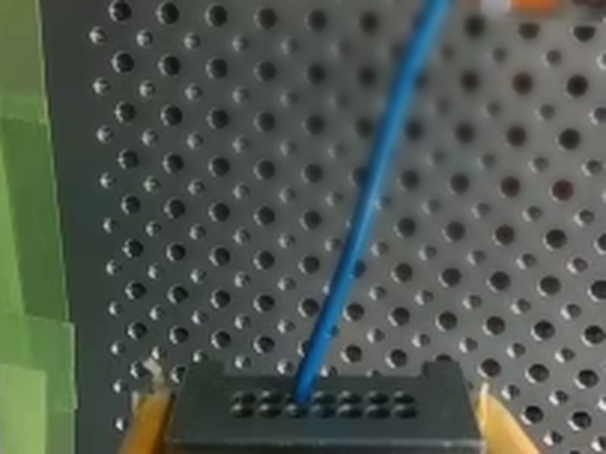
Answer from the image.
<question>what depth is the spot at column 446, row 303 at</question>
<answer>About 37.8 centimetres from the camera.</answer>
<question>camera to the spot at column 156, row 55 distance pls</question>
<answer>It's 37.3 centimetres away.</answer>
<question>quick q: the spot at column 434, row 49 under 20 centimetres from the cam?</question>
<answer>no</answer>
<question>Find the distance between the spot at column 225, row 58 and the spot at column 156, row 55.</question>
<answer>Straight line: 2.9 centimetres.</answer>
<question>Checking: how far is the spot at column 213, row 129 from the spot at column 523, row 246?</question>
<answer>That's roughly 13.6 centimetres.</answer>
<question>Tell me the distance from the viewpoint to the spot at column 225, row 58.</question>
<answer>Depth: 36.7 centimetres.</answer>
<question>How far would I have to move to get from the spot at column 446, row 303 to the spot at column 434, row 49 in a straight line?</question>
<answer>Close to 10.4 centimetres.</answer>
